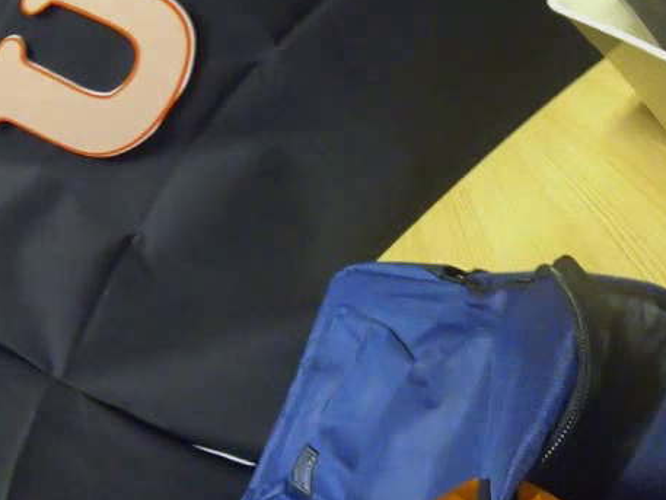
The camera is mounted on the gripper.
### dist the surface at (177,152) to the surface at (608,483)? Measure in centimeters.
Close to 60.5 centimeters.

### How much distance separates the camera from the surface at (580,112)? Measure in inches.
It's roughly 19.0 inches from the lens.

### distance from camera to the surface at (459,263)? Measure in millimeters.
534 millimeters or so.

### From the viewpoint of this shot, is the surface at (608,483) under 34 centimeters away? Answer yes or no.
yes

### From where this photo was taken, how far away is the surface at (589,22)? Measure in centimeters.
It's about 25.1 centimeters away.

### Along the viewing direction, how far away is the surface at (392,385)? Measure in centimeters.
About 33.9 centimeters from the camera.

